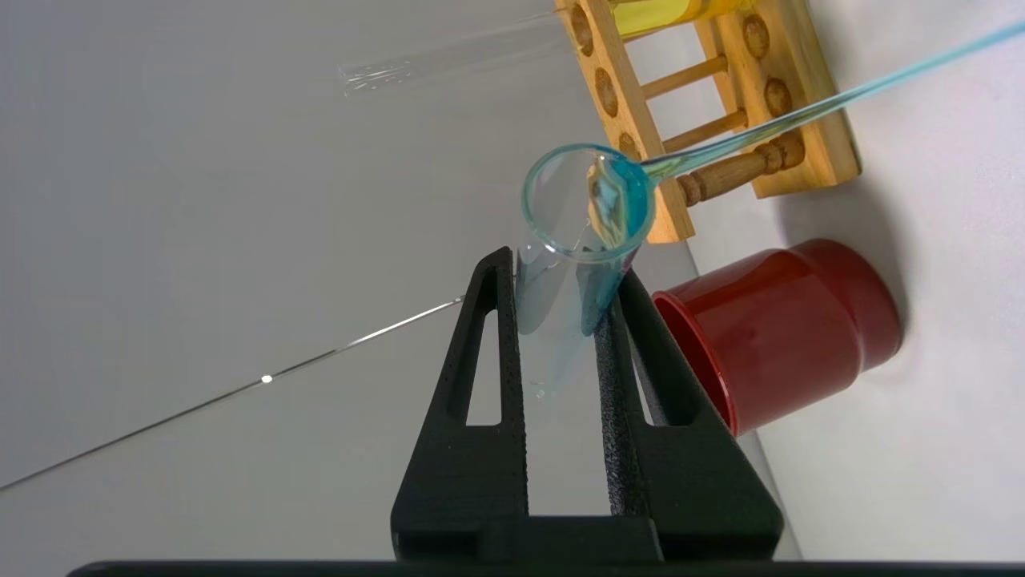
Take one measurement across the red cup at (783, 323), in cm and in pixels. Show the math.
Actual size ≈ 7.5 cm
Opposite edges: (753, 255), (817, 400)
Apparent size = √((817 − 753)² + (400 − 255)²) = 158 px
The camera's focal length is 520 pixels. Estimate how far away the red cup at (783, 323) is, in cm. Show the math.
Depth = focal length × actual size ÷ apparent size = 520 × 7.5 ÷ 158 = 24.7 cm
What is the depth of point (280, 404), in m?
0.434
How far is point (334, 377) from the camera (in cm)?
43.6
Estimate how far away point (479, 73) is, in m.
0.420
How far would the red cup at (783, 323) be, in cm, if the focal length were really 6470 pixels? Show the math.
Depth = focal length × actual size ÷ apparent size = 6470 × 7.5 ÷ 158 = 307.1 cm
